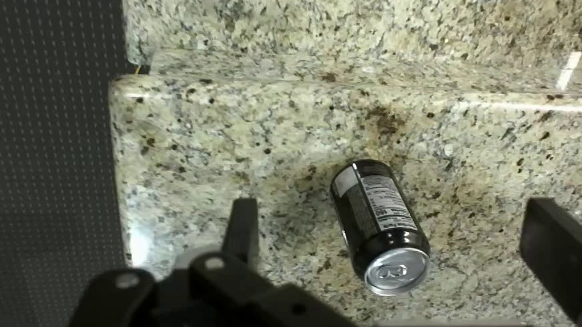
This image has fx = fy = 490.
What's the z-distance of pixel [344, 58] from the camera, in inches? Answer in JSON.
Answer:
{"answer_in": 20.8}
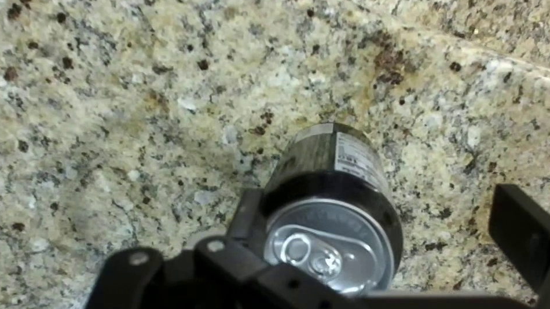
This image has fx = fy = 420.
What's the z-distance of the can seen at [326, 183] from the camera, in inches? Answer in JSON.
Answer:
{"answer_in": 6.3}
